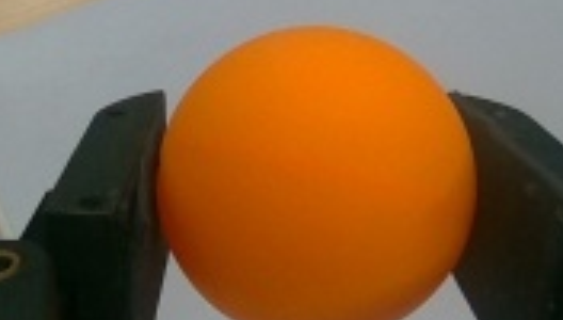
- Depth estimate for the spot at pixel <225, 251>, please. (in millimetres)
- 86 millimetres from the camera.
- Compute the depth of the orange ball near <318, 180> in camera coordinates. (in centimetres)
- It's roughly 8.3 centimetres from the lens.
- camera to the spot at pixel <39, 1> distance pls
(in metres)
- Its depth is about 0.375 metres.
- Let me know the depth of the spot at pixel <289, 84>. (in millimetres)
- About 87 millimetres from the camera.
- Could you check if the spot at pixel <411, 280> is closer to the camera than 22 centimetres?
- Yes.
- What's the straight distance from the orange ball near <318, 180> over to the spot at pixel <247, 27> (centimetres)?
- I get 28.4 centimetres.
